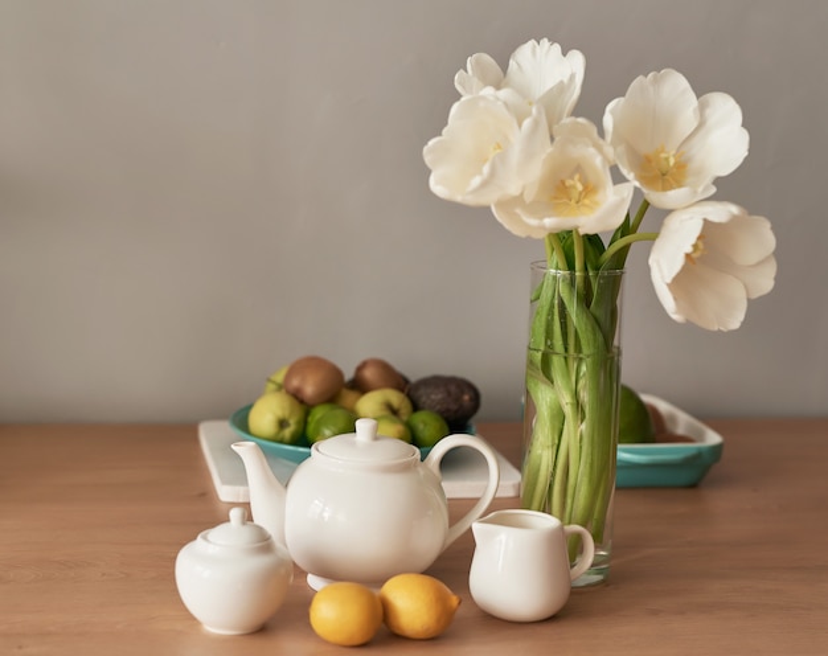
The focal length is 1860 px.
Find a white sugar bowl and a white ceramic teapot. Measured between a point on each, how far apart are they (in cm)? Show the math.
White sugar bowl: at (233, 575), depth ≈ 133.5 cm
White ceramic teapot: at (363, 504), depth ≈ 140.5 cm
Difference across the image ≈ 10.2 cm
Depth difference = 140.5 - 133.5 = 7.0 cm
Total distance = √(difference across the image² + depth difference²) = √(10.2² + 7.0²) = 12.4 cm
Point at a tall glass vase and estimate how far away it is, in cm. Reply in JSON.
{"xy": [574, 405], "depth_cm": 147.3}
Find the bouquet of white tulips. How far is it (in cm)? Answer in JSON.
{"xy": [598, 234], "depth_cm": 151.7}
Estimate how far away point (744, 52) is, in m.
2.045
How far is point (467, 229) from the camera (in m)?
2.028
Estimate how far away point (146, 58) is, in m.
1.915
